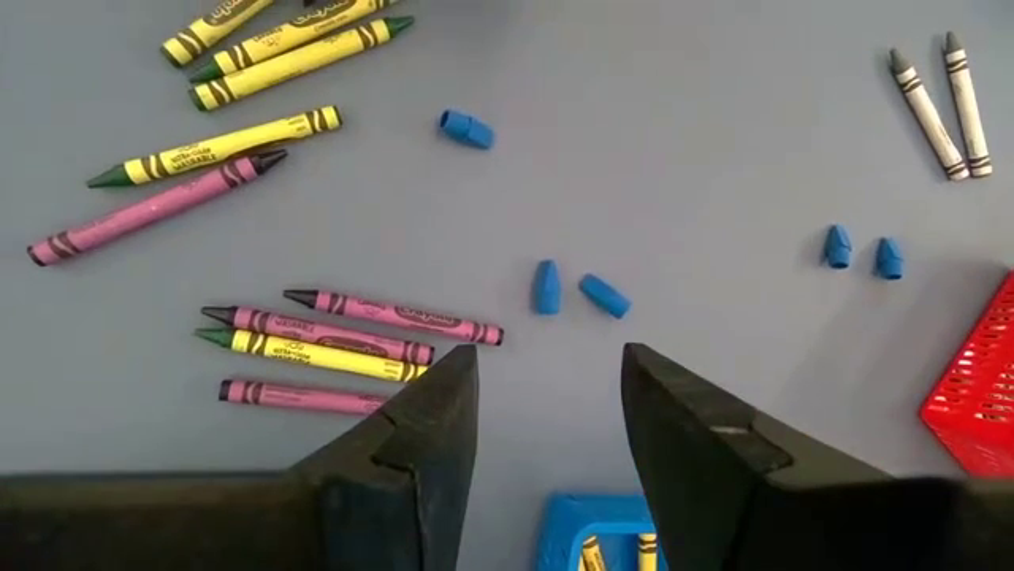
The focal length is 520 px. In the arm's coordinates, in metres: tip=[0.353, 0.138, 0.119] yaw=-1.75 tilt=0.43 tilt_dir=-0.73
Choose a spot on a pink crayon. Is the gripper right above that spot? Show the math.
Pink crayon: pixel (339, 303)
Where the gripper would land: (464, 324)
Gap right in the picture ≈ -0.053 m
Gap up in the picture ≈ 0.010 m
Picture right, in the arm's axes = (cos(yaw), sin(yaw)) = (cos(-1.75), sin(-1.75)) = (-0.178, -0.984)
Picture up, in the arm's axes = (-sin(yaw), cos(yaw)) = (0.984, -0.178)
Move = gap right * picture right + gap up * picture up = -0.053 * (-0.178, -0.984) + 0.010 * (0.984, -0.178) = (0.019, 0.050) m
Goal = tip + move = (0.353, 0.138) + (0.019, 0.050) = (0.372, 0.188) m
Distance to move = sqrt(0.019^2 + 0.050^2) = 0.053 m
Lined up (within 0.02 m)? 0.053 >= 0.02, so no
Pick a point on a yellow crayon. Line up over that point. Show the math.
Yellow crayon: pixel (213, 26)
Where the gripper would land: (464, 324)
Gap right in the picture ≈ -0.099 m
Gap up in the picture ≈ 0.116 m
Picture right, in the arm's axes = (cos(yaw), sin(yaw)) = (cos(-1.75), sin(-1.75)) = (-0.178, -0.984)
Picture up, in the arm's axes = (-sin(yaw), cos(yaw)) = (0.984, -0.178)
Move = gap right * picture right + gap up * picture up = -0.099 * (-0.178, -0.984) + 0.116 * (0.984, -0.178) = (0.132, 0.077) m
Goal = tip + move = (0.353, 0.138) + (0.132, 0.077) = (0.485, 0.215) m
Distance to move = sqrt(0.132^2 + 0.077^2) = 0.153 m
Lined up before moving (within 0.02 m)? 0.153 >= 0.02, so no
